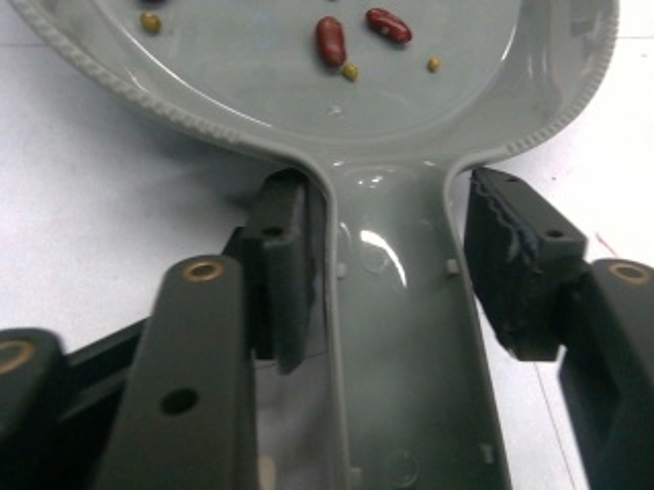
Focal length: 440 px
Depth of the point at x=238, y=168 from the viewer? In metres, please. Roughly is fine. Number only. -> 0.12
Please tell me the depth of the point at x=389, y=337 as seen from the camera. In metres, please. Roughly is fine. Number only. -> 0.08
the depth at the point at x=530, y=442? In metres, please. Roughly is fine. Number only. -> 0.11
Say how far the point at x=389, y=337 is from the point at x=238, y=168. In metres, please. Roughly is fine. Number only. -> 0.06
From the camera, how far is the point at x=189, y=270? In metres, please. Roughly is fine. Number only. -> 0.07
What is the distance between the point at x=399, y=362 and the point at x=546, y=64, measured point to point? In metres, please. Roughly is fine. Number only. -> 0.09
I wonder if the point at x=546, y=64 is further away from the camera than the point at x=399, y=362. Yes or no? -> Yes
